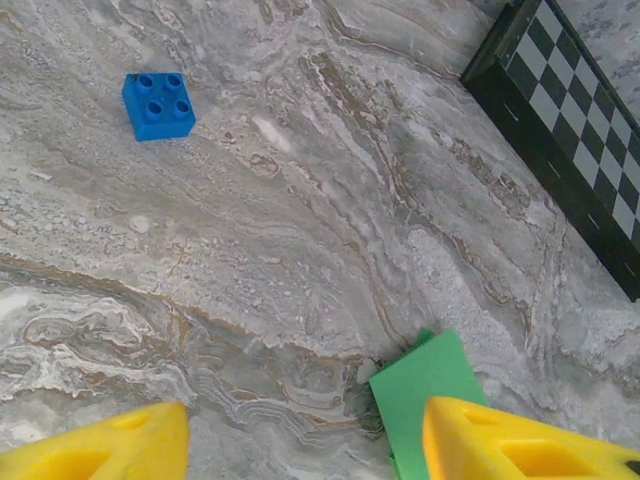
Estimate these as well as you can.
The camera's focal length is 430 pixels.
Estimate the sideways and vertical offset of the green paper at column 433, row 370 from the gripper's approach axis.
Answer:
3.8 in to the right, 5.2 in down
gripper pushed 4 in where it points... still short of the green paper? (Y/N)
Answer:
Y
